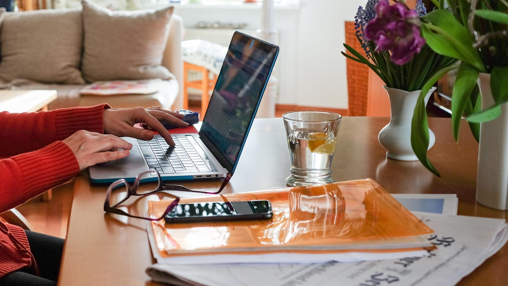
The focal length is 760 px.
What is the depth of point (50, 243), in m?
1.159
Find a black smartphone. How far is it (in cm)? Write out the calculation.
Position in the image: (220, 211)
Edges: (164, 218), (271, 208)
Span in pixels = √((271 - 164)² + (218 - 208)²) = 107 px
Actual span ≈ 11.9 cm
Depth = focal length × actual span / span in pixels = 760 × 11.9 / 107 = 84.5 cm
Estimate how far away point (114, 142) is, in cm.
106.2
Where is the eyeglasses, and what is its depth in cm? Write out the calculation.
Position in the image: (128, 190)
Edges: (106, 197), (227, 183)
Span in pixels = √((227 - 106)² + (197 - 183)²) = 122 px
Actual span ≈ 15.0 cm
Depth = focal length × actual span / span in pixels = 760 × 15.0 / 122 = 93.4 cm
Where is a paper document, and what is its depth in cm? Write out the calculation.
Position in the image: (297, 228)
Edges: (149, 236), (431, 230)
Span in pixels = √((431 - 149)² + (236 - 230)²) = 282 px
Actual span ≈ 29.9 cm
Depth = focal length × actual span / span in pixels = 760 × 29.9 / 282 = 80.6 cm
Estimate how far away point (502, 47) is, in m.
0.849
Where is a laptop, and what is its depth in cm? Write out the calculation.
Position in the image: (213, 128)
Edges: (94, 182), (277, 54)
Span in pixels = √((277 - 94)² + (182 - 54)²) = 223 px
Actual span ≈ 31.4 cm
Depth = focal length × actual span / span in pixels = 760 × 31.4 / 223 = 107.0 cm
